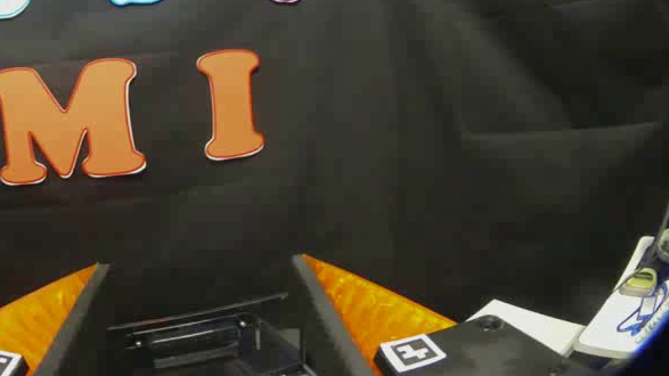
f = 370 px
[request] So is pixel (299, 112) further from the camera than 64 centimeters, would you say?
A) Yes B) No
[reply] A
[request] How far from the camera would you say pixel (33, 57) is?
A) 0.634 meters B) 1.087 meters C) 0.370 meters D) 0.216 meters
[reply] A
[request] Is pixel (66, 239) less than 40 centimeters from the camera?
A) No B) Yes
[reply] A
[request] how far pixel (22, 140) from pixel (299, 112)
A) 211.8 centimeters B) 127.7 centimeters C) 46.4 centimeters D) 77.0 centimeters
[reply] D
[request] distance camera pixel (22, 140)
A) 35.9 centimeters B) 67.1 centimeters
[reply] B
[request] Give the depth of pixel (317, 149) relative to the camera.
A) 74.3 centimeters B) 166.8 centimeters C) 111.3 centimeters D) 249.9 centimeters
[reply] C
